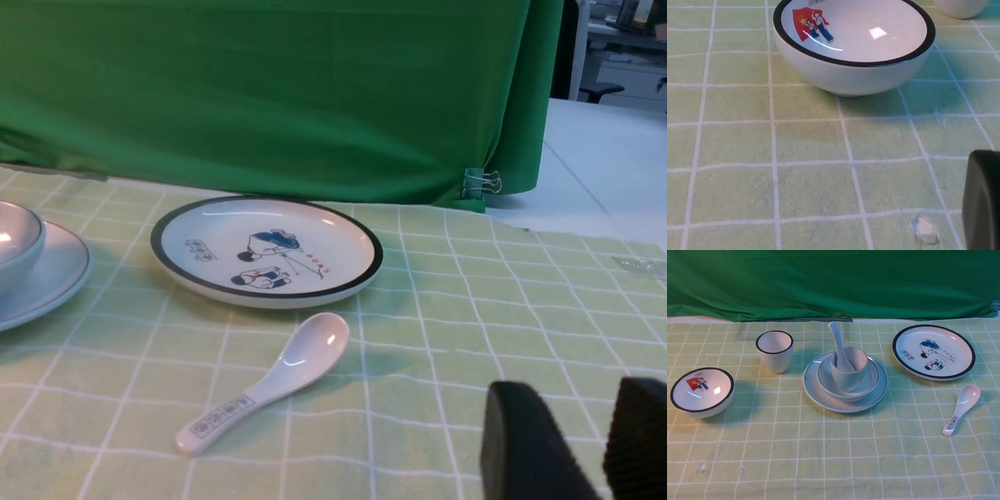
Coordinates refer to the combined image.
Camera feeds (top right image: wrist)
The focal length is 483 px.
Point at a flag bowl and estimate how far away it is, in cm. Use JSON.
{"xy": [853, 38], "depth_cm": 39.3}
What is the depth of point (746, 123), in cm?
33.3
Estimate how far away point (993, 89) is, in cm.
37.9
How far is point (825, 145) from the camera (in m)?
0.319
